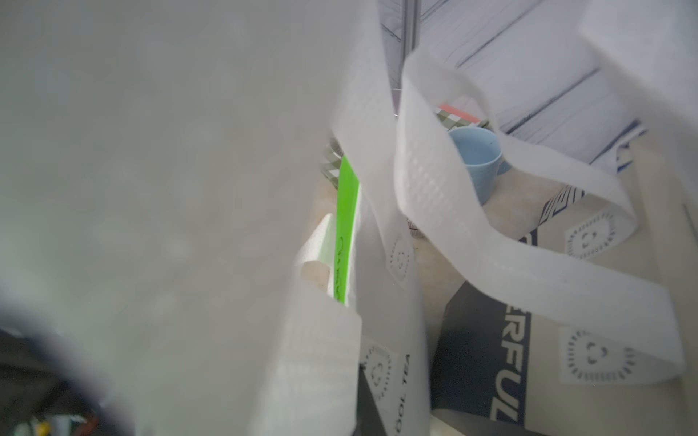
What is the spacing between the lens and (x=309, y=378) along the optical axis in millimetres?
54

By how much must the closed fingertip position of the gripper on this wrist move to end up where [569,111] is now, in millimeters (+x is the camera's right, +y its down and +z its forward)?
(335, -219, 270)

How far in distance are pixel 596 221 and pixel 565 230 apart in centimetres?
2.0

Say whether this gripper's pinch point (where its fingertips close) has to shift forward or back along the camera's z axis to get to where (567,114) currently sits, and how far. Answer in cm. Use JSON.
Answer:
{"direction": "forward", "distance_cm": 27.4}

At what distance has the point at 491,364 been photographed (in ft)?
0.521

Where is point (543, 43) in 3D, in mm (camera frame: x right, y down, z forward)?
(288, -255, 354)

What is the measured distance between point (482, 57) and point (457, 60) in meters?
0.053

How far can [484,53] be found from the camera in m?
0.426

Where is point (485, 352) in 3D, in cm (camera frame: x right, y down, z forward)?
(9.8, 7.8, 17.0)

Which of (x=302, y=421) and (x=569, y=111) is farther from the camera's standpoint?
(x=569, y=111)

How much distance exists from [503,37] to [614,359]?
471mm

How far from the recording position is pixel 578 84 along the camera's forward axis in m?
0.343

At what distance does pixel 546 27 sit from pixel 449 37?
0.167 meters

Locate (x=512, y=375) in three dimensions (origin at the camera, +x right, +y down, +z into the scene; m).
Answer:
(0.095, 0.076, 0.139)

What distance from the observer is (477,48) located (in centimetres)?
43.3

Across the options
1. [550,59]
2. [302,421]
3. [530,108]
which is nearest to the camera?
[302,421]

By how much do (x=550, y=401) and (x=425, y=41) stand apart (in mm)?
605

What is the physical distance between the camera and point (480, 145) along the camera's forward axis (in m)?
0.360

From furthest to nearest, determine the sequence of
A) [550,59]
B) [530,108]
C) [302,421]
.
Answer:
[530,108] → [550,59] → [302,421]

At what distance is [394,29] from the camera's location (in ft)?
1.661

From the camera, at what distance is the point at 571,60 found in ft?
1.108

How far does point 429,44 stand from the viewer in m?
0.509

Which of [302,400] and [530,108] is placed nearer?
[302,400]

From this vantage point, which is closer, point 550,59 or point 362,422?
point 362,422

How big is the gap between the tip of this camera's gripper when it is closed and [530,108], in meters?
0.497

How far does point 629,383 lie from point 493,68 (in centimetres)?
48.3
